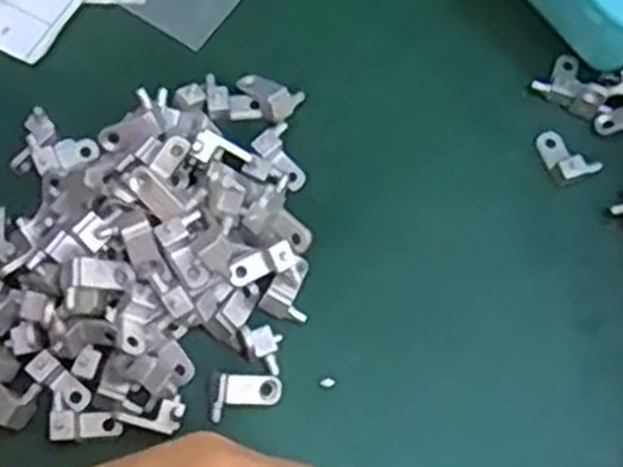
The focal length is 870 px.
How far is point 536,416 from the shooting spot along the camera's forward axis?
0.311 metres

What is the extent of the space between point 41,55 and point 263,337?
14.4 centimetres

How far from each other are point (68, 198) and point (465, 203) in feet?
0.476

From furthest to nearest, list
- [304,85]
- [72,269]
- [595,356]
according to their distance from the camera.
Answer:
[304,85] → [595,356] → [72,269]

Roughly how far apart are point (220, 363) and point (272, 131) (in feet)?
0.293

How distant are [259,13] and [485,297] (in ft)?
0.482

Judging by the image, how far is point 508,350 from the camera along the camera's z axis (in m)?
0.317

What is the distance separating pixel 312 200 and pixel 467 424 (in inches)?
3.91

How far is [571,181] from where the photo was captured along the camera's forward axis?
33.5 cm

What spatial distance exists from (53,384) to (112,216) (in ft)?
0.204

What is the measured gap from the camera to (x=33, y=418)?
0.981 ft

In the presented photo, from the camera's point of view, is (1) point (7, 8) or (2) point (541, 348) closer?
(2) point (541, 348)

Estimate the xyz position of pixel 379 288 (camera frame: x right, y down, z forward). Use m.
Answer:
(0.025, 0.020, 0.317)

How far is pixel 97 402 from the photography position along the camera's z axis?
0.981 feet

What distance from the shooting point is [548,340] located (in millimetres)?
319

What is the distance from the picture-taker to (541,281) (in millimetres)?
325

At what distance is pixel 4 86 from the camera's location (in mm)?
341

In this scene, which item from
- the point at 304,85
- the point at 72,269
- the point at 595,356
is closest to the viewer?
the point at 72,269

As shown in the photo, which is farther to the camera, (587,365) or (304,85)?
(304,85)

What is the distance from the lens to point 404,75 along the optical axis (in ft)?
1.162

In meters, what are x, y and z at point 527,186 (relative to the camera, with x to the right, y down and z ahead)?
(0.082, -0.018, 0.336)

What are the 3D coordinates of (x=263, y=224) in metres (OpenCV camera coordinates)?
(-0.017, -0.003, 0.307)
